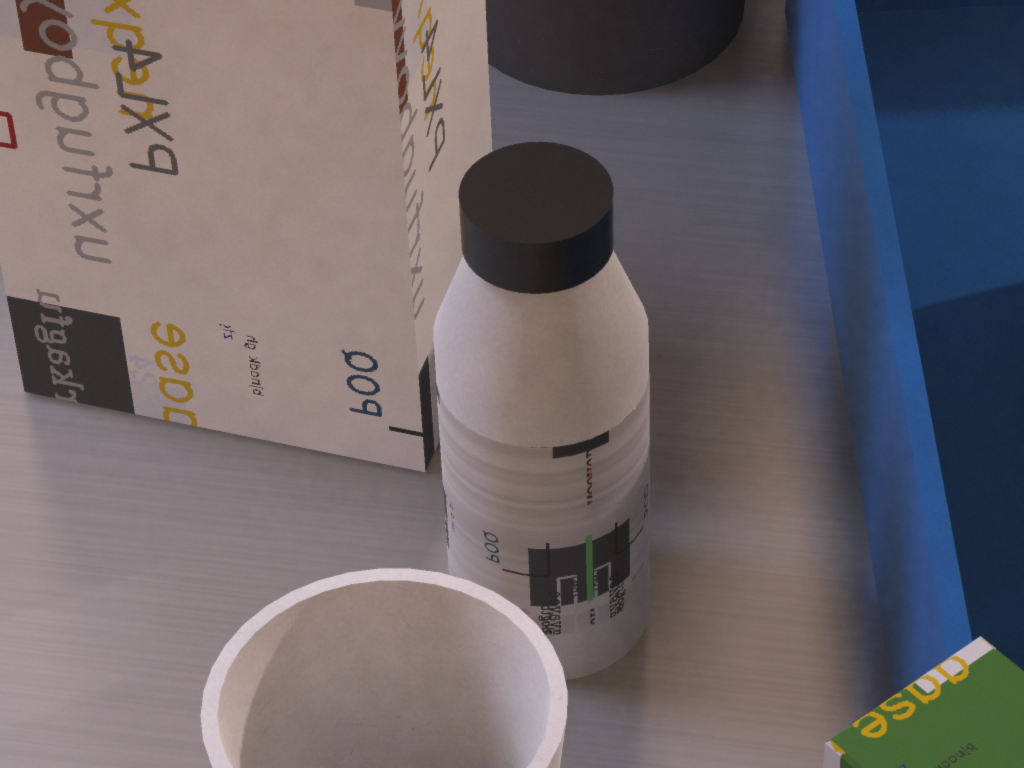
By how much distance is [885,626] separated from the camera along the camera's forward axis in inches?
27.95

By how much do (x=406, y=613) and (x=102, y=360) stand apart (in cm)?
16.9

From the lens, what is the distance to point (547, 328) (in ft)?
2.112

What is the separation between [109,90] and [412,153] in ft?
0.216

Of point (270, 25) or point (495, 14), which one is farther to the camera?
point (495, 14)

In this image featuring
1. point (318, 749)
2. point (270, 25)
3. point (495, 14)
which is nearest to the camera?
point (318, 749)

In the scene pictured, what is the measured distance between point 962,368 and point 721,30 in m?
0.132

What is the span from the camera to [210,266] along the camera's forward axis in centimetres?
72.8

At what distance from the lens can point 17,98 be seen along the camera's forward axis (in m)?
0.710

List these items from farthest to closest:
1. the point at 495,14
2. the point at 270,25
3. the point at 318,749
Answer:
1. the point at 495,14
2. the point at 270,25
3. the point at 318,749

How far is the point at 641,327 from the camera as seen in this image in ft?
2.167

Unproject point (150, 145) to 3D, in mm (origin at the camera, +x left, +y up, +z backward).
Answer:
(77, 51, -707)

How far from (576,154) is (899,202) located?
182 millimetres

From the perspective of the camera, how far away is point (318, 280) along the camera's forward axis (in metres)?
0.720

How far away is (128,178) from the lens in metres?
0.716

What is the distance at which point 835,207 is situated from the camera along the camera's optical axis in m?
0.769

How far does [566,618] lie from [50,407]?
149 mm

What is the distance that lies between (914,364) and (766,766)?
91 millimetres

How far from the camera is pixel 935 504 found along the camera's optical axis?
63.8cm

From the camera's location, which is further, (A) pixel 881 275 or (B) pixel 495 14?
(B) pixel 495 14

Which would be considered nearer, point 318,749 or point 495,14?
point 318,749

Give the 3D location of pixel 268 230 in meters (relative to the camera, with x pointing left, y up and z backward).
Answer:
(0.052, 0.033, -0.714)

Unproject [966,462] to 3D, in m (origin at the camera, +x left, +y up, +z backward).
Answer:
(-0.102, -0.018, -0.747)
